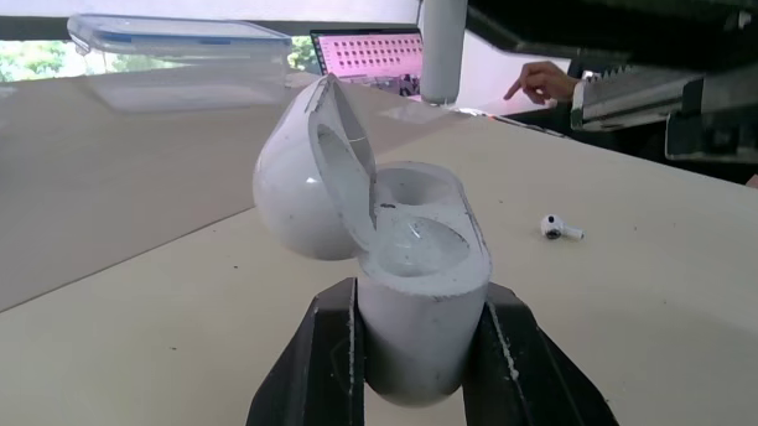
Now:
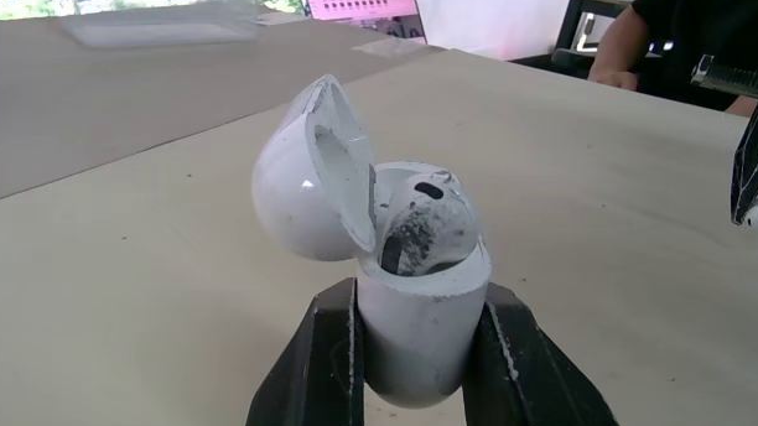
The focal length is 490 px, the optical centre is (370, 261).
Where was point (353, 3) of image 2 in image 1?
[367, 60]
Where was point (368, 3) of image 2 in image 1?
[381, 60]
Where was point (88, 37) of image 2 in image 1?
[117, 100]
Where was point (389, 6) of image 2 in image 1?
[402, 64]
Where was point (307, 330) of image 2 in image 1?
on the gripper
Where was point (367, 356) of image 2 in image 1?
on the gripper
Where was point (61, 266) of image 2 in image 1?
[110, 385]
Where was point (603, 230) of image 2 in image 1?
[671, 333]
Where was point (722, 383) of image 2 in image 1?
out of view
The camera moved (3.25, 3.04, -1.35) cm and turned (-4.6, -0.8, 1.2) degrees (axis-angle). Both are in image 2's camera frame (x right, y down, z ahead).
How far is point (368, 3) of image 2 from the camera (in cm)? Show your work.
In image 1: (381, 60)
Lens distortion: small
Corrected for the turn = (381, 60) rotated by (4.6, 0.8, -1.2) degrees = (384, 12)
Disparity in x = 384 − 368 = 16 px
Pixels from centre = 384 − 370 = 14 px
Depth = (focal length × move right − pixels from centre × move ahead) / disparity = (490 × 3.25 − 14 × (-1.35)) / 16 = (1592.5 − (-18.9)) / 16 = 1611.4 / 16 = 100.7 cm
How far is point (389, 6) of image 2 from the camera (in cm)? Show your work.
In image 1: (402, 64)
Lens distortion: small
Corrected for the turn = (402, 64) rotated by (4.6, 0.8, -1.2) degrees = (405, 16)
Disparity in x = 405 − 389 = 16 px
Pixels from centre = 405 − 370 = 35 px
Depth = (focal length × move right − pixels from centre × move ahead) / disparity = (490 × 3.25 − 35 × (-1.35)) / 16 = (1592.5 − (-47.25)) / 16 = 1639.75 / 16 = 102.5 cm
